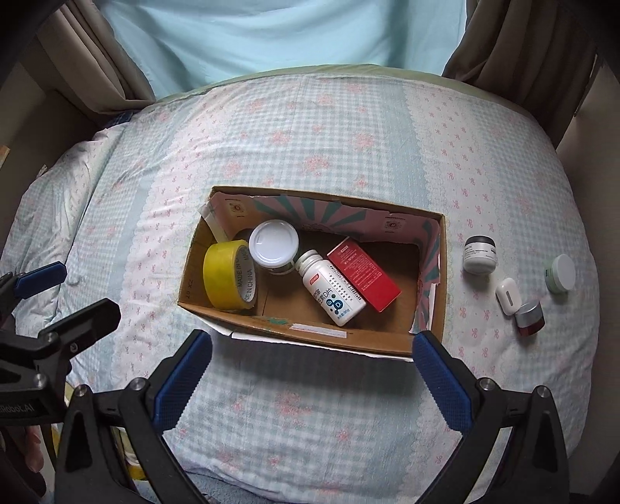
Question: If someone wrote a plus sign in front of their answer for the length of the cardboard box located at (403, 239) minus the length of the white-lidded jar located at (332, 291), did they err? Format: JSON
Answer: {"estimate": "no"}

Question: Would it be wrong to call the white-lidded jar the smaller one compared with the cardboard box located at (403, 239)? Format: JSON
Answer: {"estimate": "no"}

